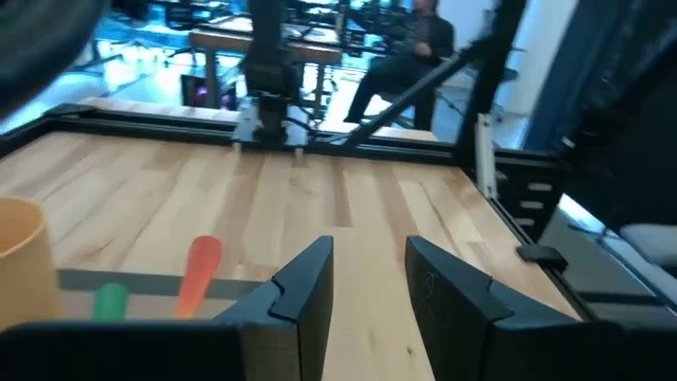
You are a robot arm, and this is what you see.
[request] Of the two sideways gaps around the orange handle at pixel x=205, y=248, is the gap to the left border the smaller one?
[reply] yes
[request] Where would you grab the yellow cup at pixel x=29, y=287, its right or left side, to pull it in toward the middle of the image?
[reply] right
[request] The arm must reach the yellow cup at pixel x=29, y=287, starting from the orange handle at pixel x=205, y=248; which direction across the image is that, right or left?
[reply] left
